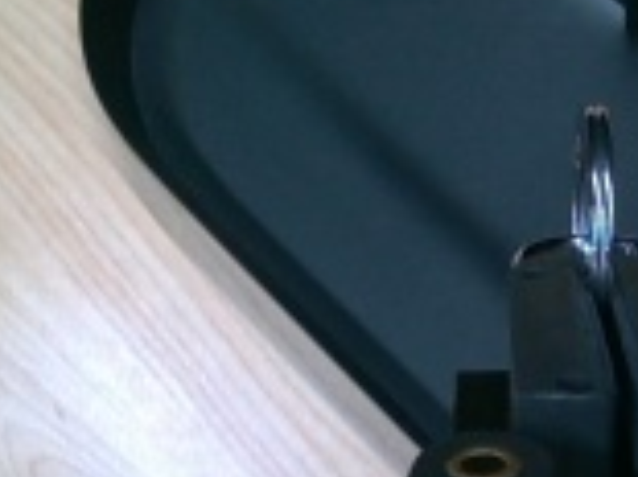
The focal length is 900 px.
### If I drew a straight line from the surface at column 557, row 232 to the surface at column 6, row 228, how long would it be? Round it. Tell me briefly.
Around 18 cm, point to point.

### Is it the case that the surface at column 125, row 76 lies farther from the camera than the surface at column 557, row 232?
yes

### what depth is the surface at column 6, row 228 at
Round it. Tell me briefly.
Estimated at 33 cm.

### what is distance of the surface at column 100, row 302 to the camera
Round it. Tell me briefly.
31 cm or so.

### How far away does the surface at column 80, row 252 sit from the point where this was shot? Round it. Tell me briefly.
I'd say 31 cm.

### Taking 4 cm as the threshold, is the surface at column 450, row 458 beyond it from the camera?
yes

